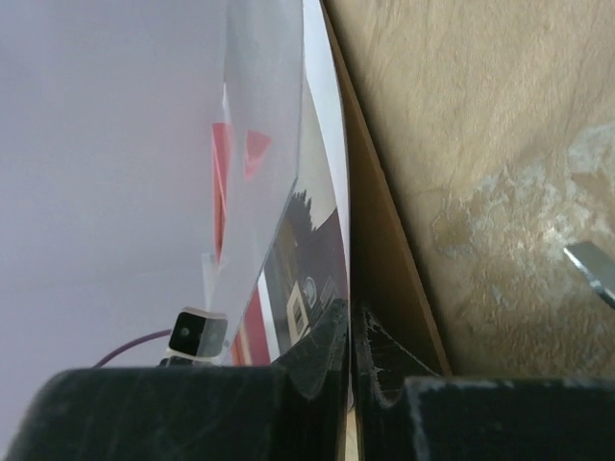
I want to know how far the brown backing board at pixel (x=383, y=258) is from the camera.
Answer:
About 5.4 inches.
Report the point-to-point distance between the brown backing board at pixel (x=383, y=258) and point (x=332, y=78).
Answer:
Close to 2.9 inches.
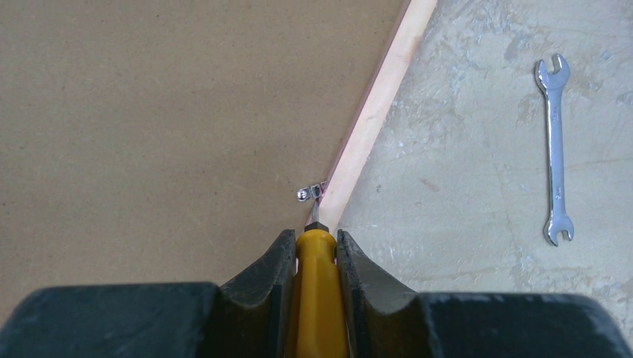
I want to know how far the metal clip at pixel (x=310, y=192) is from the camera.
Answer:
About 7.8 inches.
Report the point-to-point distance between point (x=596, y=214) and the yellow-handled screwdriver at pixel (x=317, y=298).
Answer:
Close to 9.8 inches.
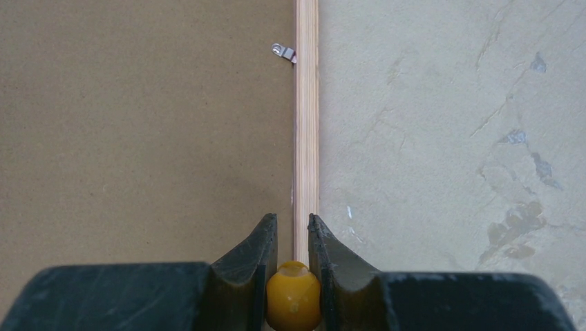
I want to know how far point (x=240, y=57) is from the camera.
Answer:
About 8.1 inches.
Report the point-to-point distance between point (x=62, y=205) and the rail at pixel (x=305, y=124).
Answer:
Close to 6.3 inches.
